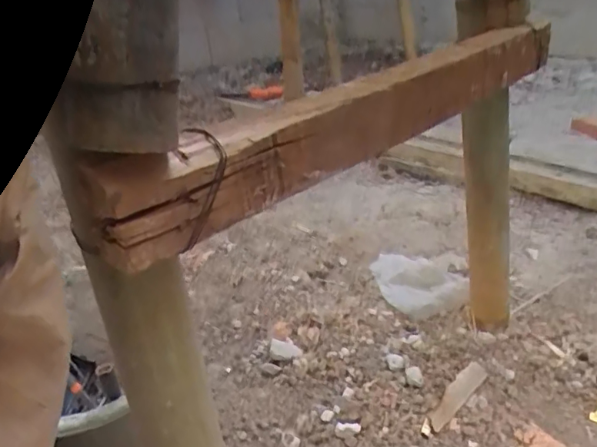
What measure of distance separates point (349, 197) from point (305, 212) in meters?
0.17

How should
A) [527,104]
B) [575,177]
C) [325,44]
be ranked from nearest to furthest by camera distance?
[575,177], [527,104], [325,44]

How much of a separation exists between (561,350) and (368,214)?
0.49 metres

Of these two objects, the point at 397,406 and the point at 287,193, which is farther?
the point at 397,406

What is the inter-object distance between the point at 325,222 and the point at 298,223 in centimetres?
6.3

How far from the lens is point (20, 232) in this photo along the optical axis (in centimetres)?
21.5

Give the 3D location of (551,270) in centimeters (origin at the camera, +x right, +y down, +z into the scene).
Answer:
(45.4, 8.5, 92.8)

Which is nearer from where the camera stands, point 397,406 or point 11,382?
point 11,382

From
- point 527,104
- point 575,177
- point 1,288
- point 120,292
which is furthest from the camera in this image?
point 527,104

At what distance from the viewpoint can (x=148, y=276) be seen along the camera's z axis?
0.32 m

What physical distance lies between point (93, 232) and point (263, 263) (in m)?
0.70

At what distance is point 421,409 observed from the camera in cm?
67.0

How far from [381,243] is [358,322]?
0.21 metres

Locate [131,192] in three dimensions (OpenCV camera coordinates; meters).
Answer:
(-0.083, -0.015, 0.257)

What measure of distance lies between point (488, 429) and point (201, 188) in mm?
524

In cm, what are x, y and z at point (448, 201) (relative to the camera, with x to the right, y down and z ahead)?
(32.9, -4.8, 113.1)

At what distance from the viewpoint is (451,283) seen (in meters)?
0.85

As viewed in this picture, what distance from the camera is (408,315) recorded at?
841 mm

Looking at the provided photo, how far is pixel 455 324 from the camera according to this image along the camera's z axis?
80.3cm

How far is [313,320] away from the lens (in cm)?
81.4

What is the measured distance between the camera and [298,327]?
0.81 m

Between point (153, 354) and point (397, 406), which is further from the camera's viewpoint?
point (397, 406)

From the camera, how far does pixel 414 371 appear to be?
720mm
